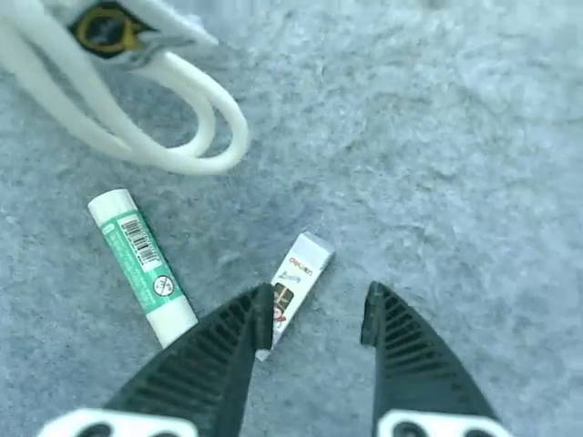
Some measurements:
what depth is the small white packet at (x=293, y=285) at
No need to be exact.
7 in
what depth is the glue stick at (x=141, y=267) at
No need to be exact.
8 in
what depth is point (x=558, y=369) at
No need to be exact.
7 in
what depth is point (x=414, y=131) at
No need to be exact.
7 in
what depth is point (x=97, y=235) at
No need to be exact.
9 in
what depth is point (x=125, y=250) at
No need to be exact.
8 in
